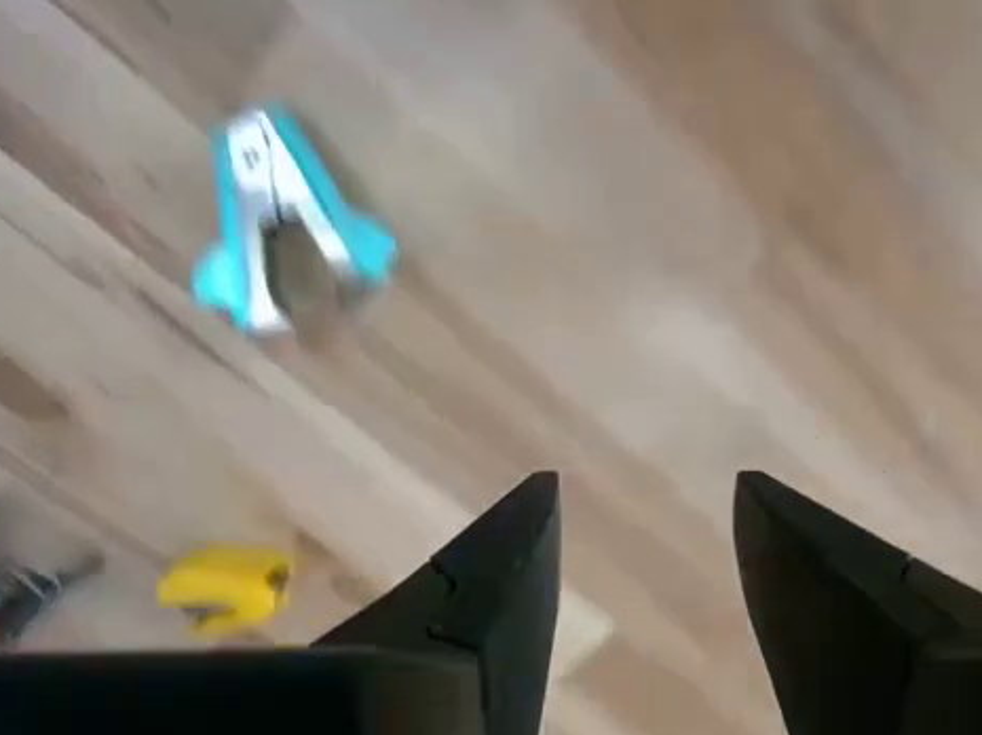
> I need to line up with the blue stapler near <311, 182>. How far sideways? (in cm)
left: 9 cm
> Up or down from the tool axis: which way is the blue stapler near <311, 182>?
up
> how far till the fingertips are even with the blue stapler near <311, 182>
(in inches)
approx. 4 in
